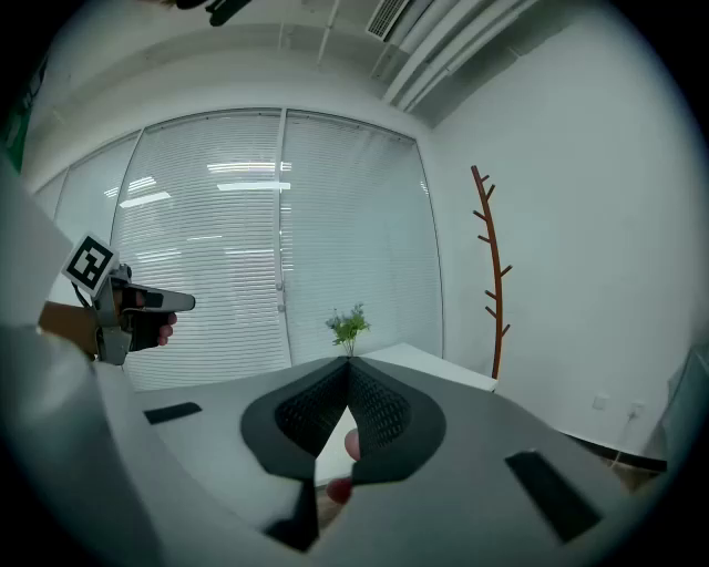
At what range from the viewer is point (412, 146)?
48.64 inches

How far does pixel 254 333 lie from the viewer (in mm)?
733

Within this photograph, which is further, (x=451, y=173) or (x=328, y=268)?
(x=451, y=173)

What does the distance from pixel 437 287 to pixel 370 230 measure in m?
0.648

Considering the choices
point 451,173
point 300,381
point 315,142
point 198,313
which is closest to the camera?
point 300,381

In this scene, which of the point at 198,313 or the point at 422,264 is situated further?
the point at 422,264

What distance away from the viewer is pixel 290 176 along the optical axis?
84.7 cm

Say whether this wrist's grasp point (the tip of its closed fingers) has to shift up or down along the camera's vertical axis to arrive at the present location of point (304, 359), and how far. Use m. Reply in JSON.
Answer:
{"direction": "down", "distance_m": 0.367}

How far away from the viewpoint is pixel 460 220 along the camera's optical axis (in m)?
1.101

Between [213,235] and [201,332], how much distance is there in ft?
1.609

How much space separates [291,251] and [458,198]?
1.261m

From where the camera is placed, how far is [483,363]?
0.933 metres

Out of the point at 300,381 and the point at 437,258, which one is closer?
the point at 300,381

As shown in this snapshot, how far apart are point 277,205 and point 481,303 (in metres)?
1.406

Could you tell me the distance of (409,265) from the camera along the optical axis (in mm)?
1087

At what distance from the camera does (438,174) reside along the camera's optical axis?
1252 millimetres

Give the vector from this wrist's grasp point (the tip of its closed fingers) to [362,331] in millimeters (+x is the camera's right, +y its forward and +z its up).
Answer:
(60, 832, -248)

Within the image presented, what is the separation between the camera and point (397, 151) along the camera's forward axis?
3.803ft

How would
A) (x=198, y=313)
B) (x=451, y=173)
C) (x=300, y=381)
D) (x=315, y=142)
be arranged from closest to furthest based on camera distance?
1. (x=300, y=381)
2. (x=198, y=313)
3. (x=315, y=142)
4. (x=451, y=173)

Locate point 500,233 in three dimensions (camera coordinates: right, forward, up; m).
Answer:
(0.936, 0.849, 0.296)

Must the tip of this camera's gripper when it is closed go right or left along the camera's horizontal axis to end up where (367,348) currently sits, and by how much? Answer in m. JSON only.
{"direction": "right", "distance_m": 0.087}

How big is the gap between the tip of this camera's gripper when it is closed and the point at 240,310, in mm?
822

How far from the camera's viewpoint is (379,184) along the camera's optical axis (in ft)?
3.470

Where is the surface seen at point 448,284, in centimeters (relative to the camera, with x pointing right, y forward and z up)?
(71.7, 117.3, -3.5)

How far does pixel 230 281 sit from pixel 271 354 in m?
0.415

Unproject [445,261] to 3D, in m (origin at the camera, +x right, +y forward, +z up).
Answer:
(0.707, 1.185, 0.134)

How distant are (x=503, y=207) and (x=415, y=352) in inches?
42.14
